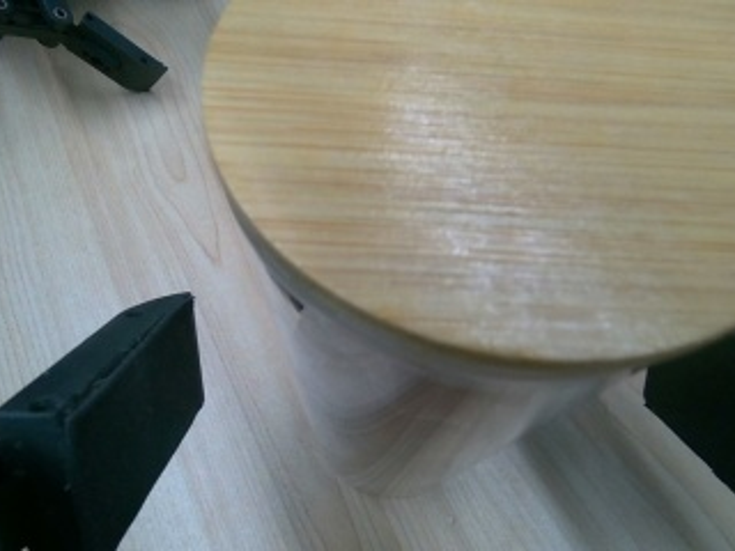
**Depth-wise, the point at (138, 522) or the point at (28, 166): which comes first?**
The point at (138, 522)

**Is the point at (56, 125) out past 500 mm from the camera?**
No

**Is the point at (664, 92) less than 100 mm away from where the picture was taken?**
Yes

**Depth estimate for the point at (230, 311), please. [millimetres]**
206 mm

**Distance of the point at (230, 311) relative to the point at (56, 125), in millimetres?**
140 mm

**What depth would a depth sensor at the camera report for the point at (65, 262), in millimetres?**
213 mm

